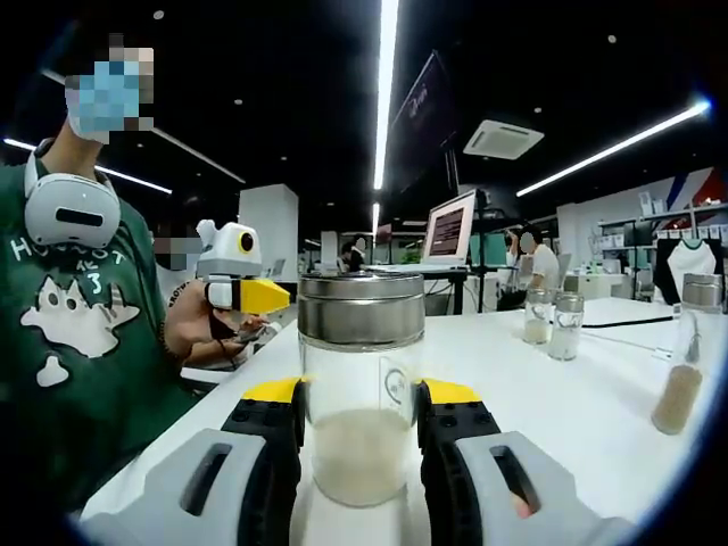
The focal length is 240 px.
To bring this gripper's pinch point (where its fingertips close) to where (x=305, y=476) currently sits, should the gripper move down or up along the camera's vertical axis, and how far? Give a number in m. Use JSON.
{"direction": "down", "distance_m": 0.065}

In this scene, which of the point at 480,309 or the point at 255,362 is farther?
the point at 480,309

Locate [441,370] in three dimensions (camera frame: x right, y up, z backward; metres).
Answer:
(0.096, -0.116, -0.259)

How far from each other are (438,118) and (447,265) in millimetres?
474

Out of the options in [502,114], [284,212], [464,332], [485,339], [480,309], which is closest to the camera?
[485,339]

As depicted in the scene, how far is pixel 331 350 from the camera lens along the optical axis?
7.8cm

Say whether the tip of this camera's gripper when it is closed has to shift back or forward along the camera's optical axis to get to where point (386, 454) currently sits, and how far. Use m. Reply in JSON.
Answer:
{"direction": "back", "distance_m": 0.046}

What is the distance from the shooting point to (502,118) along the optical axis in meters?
2.01

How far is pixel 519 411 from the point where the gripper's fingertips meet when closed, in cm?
14.2

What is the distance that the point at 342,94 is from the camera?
2.06 meters

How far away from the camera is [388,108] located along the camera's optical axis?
204.9 cm

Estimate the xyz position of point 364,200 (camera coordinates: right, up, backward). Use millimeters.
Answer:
(64, 1586, -5107)

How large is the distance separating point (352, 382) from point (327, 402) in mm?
14

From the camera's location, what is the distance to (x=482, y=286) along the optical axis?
1.67 metres

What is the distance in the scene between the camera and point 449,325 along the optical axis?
0.46m

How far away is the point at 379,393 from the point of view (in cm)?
7.8

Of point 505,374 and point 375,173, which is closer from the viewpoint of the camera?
point 505,374

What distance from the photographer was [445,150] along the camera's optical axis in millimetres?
660

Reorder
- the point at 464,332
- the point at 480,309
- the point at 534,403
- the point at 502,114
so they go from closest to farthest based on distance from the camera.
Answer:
the point at 534,403 < the point at 464,332 < the point at 480,309 < the point at 502,114

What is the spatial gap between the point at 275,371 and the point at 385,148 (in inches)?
130.13

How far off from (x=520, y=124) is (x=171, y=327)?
11.136ft

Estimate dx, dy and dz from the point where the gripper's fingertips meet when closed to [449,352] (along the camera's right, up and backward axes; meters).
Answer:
(0.116, -0.059, -0.190)

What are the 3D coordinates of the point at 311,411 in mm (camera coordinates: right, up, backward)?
(-21, -58, -87)

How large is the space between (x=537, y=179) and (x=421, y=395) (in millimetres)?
4861

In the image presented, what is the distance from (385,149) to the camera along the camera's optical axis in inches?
119.92

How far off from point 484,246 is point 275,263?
3.38 m

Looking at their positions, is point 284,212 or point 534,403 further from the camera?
point 284,212
